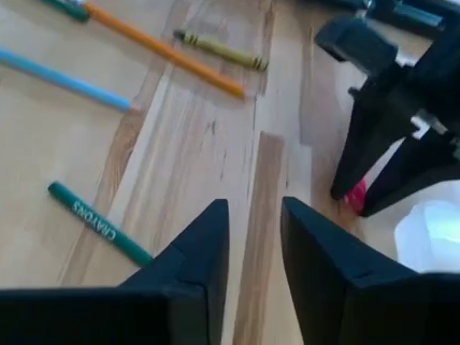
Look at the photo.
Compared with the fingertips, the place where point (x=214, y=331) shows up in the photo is lower.
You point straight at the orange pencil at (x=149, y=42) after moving 68 mm to the left and 39 mm up.
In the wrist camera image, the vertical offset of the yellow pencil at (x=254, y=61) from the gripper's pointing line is 21 mm up.
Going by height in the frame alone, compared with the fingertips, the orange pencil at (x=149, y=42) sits higher.
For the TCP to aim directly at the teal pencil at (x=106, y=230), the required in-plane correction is 74 mm to the left and 56 mm down.
